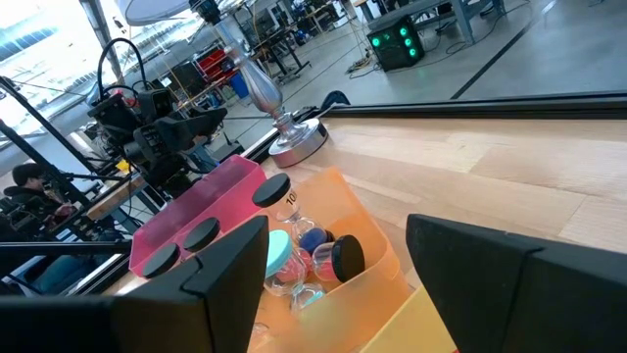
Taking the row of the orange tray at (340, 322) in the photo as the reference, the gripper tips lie above it.
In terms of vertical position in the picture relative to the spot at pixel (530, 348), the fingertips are further up.
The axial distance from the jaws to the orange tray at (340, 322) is 85 millimeters.
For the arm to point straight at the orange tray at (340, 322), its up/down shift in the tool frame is 128 millimeters down.
